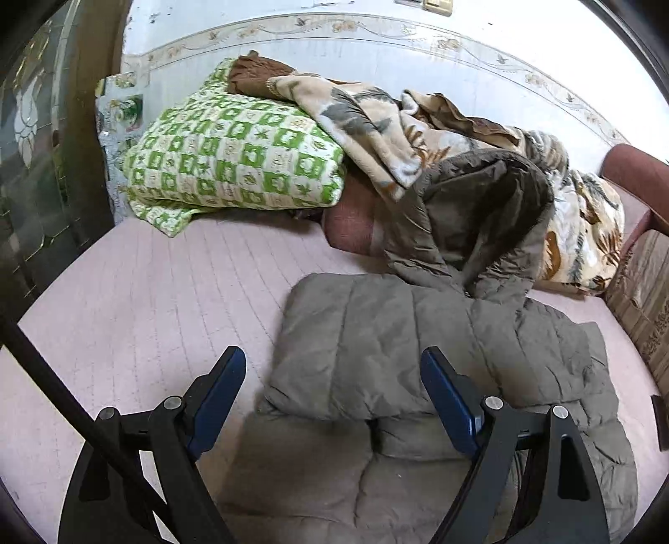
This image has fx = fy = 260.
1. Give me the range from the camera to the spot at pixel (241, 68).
42.4 centimeters
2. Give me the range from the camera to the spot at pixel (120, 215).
62.6 centimeters
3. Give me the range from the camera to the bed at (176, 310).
30.1 centimeters
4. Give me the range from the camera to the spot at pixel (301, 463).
15.7 centimeters
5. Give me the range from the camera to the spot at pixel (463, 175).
28.0 centimeters
